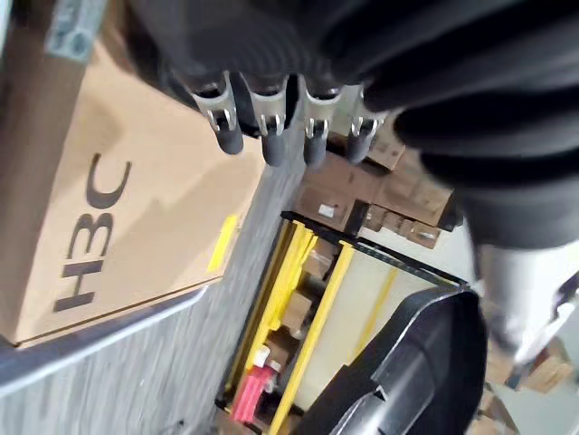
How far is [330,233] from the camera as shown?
1911 millimetres

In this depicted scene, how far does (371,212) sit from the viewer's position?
1924mm

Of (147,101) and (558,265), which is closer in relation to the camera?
(558,265)

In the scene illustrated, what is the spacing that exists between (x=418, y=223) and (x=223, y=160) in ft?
5.602

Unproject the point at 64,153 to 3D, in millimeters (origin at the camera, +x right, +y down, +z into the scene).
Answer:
(-178, -62, 218)

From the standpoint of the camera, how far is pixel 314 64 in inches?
2.42

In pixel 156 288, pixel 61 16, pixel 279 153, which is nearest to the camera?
pixel 279 153

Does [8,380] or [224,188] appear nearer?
[8,380]

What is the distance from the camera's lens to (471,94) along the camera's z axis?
6.0 cm

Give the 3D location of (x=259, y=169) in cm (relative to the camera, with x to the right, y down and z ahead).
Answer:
(-6.5, -11.6, 50.7)

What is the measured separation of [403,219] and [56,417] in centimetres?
196.4

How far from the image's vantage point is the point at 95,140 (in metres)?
0.230

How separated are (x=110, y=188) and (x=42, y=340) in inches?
5.95

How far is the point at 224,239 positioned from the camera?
49.4 cm

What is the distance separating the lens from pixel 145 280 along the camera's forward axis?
0.351m

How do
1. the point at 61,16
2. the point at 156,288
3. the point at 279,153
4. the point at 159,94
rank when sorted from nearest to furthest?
1. the point at 279,153
2. the point at 61,16
3. the point at 159,94
4. the point at 156,288

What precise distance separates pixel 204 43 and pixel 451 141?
0.063 metres

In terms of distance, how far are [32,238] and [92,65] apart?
0.471 feet

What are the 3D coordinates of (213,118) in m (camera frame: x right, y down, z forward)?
(-0.034, -0.048, 0.117)

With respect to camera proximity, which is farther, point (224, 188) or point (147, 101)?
point (224, 188)

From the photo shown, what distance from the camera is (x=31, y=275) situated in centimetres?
22.8

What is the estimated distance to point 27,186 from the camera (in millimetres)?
223

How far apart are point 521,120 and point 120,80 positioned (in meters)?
0.273
